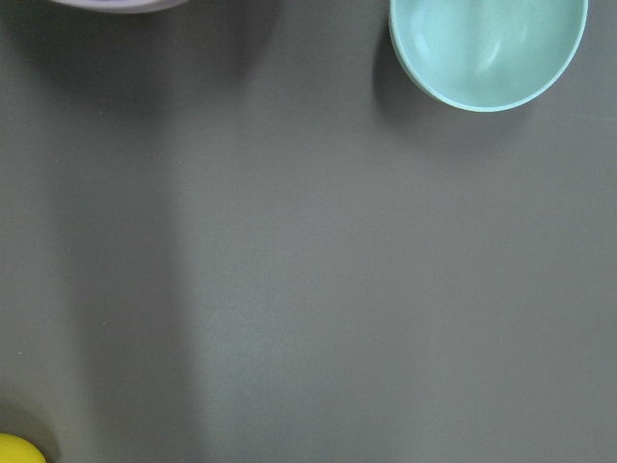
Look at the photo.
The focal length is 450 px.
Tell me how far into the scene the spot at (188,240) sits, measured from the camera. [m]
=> 0.355 metres
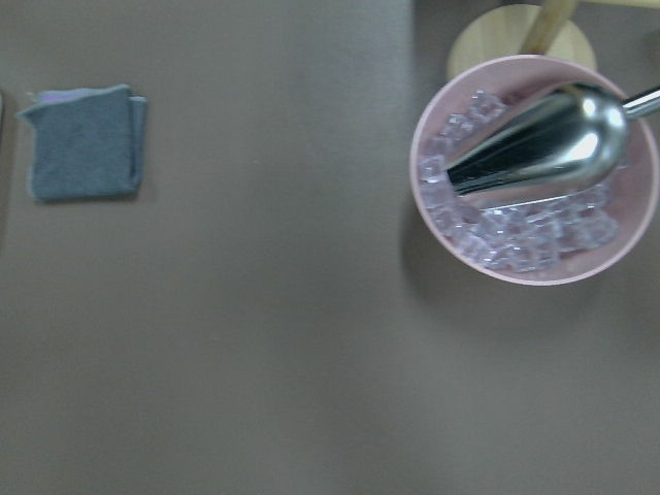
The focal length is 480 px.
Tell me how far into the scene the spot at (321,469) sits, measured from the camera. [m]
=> 0.467 metres
